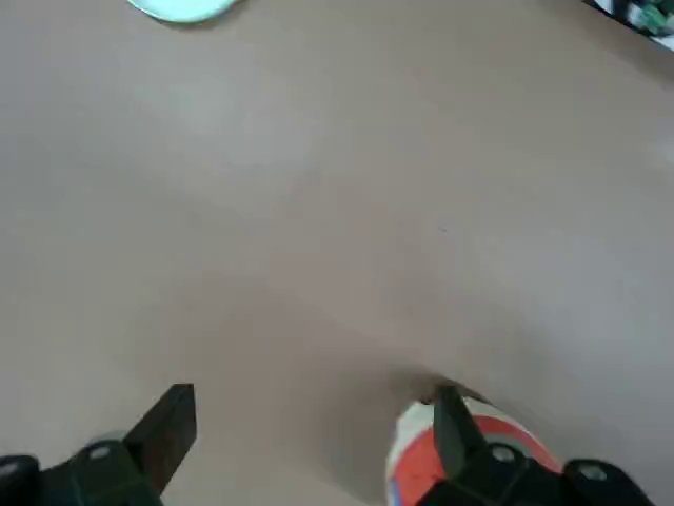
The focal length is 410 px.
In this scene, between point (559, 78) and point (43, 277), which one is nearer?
point (559, 78)

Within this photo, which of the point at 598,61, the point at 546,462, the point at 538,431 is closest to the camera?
the point at 546,462

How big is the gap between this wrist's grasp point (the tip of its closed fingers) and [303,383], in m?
0.39

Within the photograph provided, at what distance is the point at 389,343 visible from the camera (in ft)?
1.69

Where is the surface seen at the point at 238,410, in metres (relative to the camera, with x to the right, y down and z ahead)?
(-0.132, 0.200, 0.538)

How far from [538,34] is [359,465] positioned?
0.57 meters

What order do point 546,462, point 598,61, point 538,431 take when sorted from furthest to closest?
point 538,431, point 598,61, point 546,462

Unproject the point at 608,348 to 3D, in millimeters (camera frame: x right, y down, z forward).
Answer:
(331, 110, 498)

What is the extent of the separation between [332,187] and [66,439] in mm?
502

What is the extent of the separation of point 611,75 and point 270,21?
399 millimetres

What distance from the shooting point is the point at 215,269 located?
0.52m

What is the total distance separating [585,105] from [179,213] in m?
0.50

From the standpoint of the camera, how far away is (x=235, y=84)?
49.0 centimetres

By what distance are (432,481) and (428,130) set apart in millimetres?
371

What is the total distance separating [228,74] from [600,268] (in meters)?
0.51

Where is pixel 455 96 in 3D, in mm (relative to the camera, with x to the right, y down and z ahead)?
(136, -190, 476)

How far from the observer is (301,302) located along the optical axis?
20.30 inches

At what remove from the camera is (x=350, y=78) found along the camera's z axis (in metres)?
0.48

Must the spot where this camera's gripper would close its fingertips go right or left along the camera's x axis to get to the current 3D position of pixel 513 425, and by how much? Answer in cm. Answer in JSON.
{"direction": "right", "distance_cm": 18.7}

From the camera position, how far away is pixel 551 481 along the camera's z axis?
0.09 m

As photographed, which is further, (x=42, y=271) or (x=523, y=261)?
(x=42, y=271)

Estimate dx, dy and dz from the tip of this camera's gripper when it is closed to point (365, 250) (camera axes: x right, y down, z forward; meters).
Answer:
(0.042, -0.061, 0.347)

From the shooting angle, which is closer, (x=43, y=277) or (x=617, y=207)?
(x=617, y=207)

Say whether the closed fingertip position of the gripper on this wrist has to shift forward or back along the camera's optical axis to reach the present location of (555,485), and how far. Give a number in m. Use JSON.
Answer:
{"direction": "back", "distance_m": 0.063}

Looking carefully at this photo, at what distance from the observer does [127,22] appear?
19.26 inches

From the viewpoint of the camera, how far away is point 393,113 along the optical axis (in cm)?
48.2

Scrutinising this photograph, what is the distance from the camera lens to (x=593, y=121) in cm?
46.9
